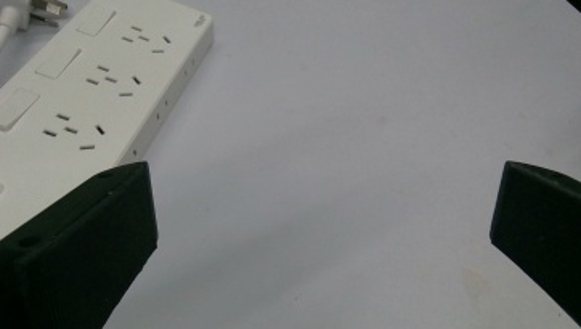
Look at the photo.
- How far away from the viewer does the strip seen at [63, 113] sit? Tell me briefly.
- 8.5 inches.
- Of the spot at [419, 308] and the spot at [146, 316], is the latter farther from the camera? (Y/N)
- N.
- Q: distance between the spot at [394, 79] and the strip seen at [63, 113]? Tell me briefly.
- Roughly 10.2 inches in a straight line.
